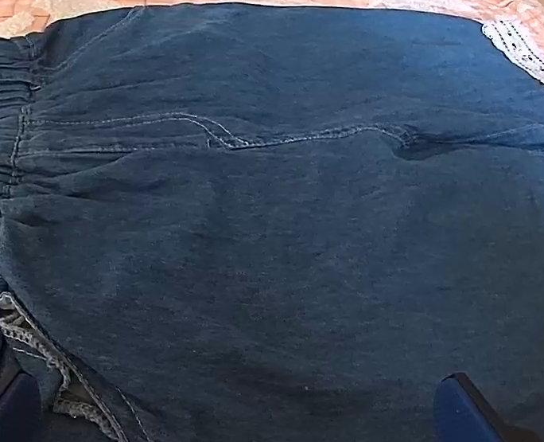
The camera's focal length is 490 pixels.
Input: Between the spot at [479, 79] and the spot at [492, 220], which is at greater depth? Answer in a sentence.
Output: In terms of distance to the camera, between the spot at [479, 79] and the spot at [492, 220] the larger belongs to the spot at [479, 79].
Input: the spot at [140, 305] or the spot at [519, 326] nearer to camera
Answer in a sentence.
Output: Of the spot at [140, 305] and the spot at [519, 326], the lower depth value goes to the spot at [140, 305].
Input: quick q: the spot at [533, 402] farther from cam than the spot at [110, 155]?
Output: no
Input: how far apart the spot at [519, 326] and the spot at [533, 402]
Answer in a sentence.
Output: The spot at [533, 402] lies at a distance from the spot at [519, 326] of about 3.6 centimeters.
